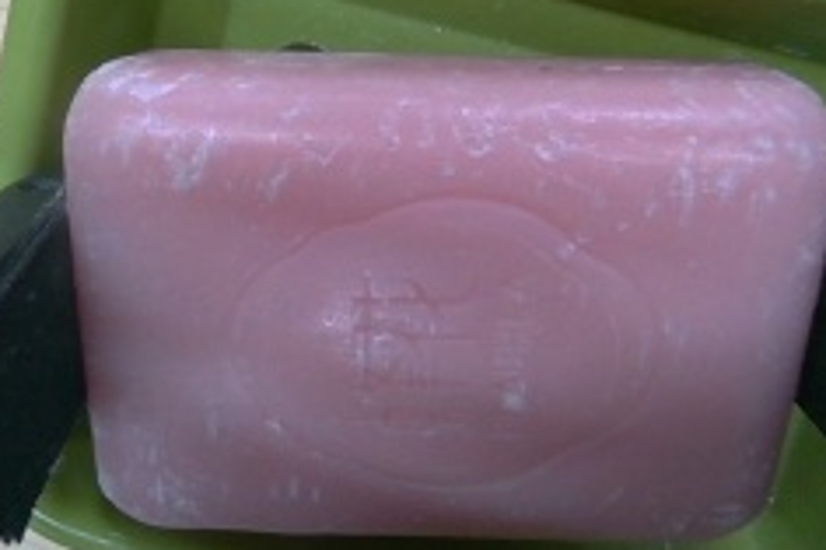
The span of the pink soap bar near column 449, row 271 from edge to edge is 5 cm.
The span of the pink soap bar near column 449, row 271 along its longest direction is 7 cm.
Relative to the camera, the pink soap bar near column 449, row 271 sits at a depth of 7 cm.
